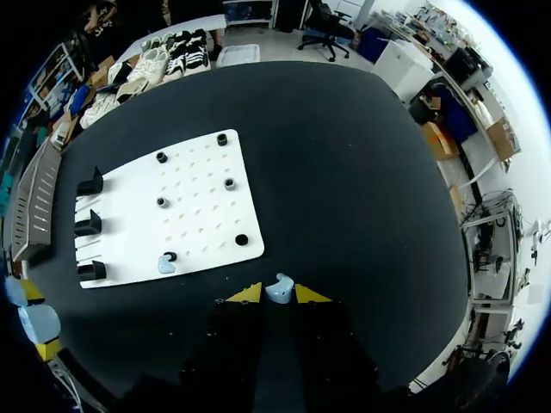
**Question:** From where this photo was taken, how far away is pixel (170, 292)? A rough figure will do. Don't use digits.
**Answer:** Sixteen centimetres

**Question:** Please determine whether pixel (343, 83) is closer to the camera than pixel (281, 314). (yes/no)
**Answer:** No

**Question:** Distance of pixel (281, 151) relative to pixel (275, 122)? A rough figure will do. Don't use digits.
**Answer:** Five centimetres

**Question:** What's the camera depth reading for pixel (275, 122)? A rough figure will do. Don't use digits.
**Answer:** Twenty-three centimetres

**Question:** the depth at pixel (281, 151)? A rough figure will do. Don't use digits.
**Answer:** Twenty-two centimetres

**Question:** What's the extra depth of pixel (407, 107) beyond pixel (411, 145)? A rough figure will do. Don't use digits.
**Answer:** One hundred seventeen centimetres

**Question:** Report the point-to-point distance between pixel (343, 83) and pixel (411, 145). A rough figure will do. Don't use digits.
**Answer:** Eighteen centimetres

